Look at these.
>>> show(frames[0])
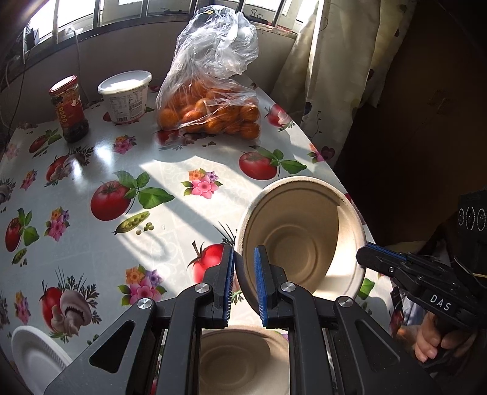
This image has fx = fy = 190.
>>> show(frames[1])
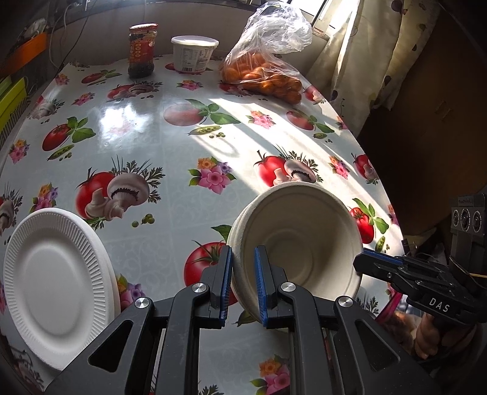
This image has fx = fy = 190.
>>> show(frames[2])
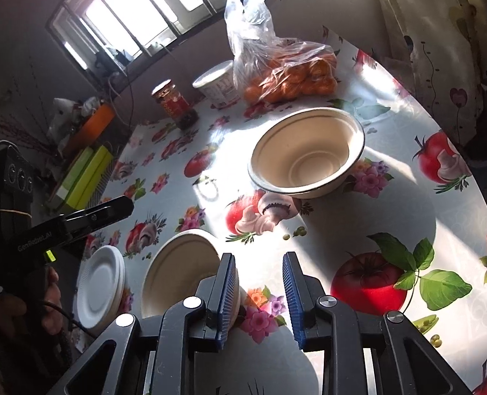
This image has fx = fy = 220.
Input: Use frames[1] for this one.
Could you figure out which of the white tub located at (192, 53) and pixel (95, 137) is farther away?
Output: the white tub located at (192, 53)
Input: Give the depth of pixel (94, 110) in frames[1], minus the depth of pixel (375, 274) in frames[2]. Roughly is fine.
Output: 7 centimetres
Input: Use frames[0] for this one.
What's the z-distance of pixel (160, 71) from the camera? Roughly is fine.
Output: 42 centimetres
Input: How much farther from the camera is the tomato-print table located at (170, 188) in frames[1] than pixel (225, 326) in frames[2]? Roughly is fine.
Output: 13 centimetres
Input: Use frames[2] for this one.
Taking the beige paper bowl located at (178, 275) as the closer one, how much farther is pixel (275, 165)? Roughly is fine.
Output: 4 centimetres
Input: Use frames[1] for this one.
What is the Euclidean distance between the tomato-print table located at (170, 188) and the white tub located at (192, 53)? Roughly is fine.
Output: 35 centimetres
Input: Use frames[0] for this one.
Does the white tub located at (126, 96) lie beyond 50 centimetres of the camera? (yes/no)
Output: no
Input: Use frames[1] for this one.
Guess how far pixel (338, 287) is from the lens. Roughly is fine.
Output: 15 centimetres
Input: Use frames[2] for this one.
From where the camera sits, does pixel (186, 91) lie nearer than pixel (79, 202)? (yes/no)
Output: no
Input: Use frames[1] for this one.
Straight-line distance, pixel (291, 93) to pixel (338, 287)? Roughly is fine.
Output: 42 centimetres
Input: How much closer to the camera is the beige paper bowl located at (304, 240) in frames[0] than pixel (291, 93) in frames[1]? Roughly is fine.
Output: 20 centimetres
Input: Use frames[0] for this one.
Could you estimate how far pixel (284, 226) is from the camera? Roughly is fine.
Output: 18 centimetres
